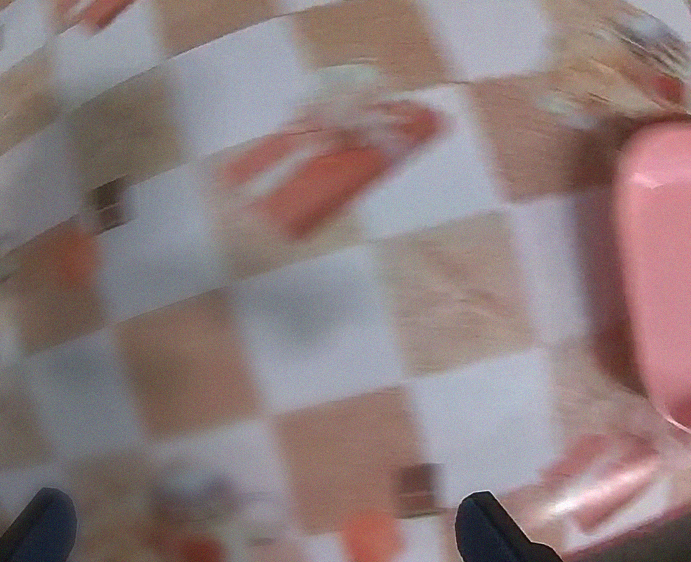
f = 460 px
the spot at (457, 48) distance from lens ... 0.210 meters
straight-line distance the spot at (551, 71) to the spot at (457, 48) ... 0.051 meters
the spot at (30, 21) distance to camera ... 0.224 meters
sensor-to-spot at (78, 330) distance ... 0.215 meters
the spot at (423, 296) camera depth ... 0.208 meters
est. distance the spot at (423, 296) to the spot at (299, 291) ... 0.057 meters
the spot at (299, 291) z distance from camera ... 0.211 meters
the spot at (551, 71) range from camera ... 0.208 meters
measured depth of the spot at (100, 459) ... 0.211 meters
